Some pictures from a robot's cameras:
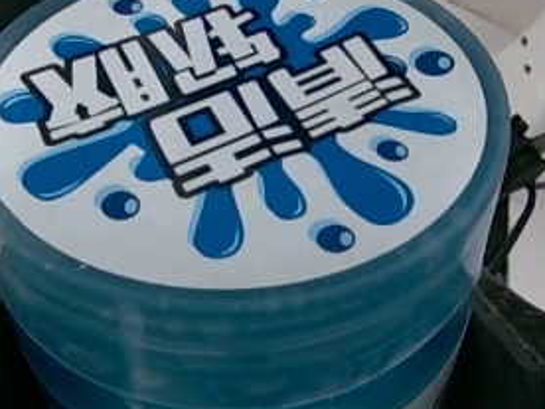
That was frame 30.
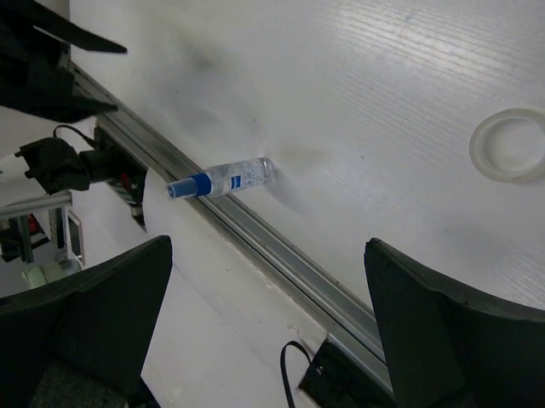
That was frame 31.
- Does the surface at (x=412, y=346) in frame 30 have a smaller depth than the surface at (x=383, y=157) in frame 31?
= yep
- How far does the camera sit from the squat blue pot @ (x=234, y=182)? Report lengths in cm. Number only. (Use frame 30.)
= 8.0
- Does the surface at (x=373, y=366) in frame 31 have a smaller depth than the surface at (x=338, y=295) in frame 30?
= nope
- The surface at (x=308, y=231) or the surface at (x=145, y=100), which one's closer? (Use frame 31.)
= surface at (x=308, y=231)
